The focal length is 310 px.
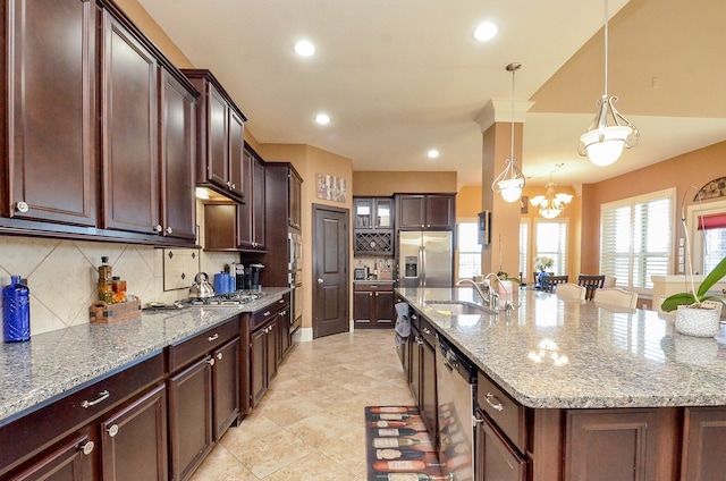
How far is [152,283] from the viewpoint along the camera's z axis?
232cm

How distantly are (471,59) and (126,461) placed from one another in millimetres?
3368

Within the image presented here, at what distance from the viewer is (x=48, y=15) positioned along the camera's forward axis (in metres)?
1.14

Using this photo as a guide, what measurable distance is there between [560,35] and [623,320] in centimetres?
211

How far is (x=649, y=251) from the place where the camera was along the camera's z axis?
568cm

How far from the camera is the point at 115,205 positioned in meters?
1.44

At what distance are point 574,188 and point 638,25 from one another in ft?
14.9

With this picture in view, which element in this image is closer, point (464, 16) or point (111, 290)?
point (111, 290)

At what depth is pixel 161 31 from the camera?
7.60 ft

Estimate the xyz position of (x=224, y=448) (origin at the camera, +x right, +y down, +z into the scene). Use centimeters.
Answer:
(-93, 139, 209)

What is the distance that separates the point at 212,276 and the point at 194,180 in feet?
4.69

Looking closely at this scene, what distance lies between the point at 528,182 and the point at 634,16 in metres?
4.03

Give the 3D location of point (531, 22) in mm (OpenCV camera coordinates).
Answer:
(1209, -1567, 2246)

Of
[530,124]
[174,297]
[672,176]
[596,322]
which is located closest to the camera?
[596,322]

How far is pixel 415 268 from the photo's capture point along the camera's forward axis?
5.77 metres

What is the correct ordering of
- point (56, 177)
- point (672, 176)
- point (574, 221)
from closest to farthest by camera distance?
1. point (56, 177)
2. point (672, 176)
3. point (574, 221)

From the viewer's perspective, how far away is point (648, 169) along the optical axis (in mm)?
5734

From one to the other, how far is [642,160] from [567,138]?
215 cm

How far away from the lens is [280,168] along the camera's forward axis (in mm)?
3918

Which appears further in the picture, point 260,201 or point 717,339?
point 260,201

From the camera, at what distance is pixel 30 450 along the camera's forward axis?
0.87 meters

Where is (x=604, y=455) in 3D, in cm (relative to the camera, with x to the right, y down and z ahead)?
(67, 60, 88)

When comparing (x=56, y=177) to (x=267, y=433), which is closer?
(x=56, y=177)
